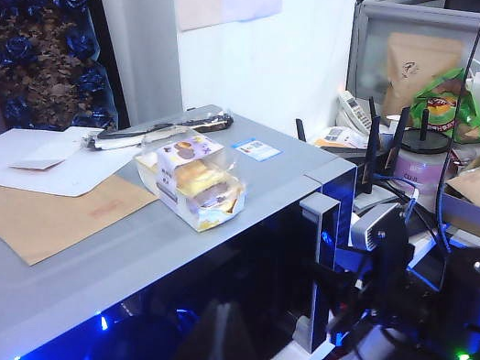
- Work out how far left or right the microwave at (100, 268) is from the claw. No need to be exact.
- 137 millimeters left
- Along the line the hand is pointing, how far ahead of the fingertips does the microwave at (100, 268) lie? No need to be exact.
- ~202 millimeters
